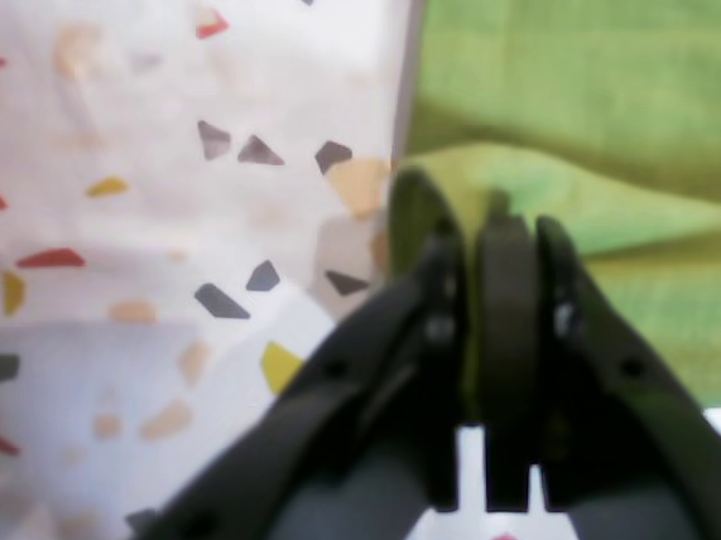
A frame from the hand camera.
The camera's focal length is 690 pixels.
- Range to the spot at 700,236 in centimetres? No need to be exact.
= 15
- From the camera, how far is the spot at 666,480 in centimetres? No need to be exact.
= 6
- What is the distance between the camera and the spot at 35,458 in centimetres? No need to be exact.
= 18
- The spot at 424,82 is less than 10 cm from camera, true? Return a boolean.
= False
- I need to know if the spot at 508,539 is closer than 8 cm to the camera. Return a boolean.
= False
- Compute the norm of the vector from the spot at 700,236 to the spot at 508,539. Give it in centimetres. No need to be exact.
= 9
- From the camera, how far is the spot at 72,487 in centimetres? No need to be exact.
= 18
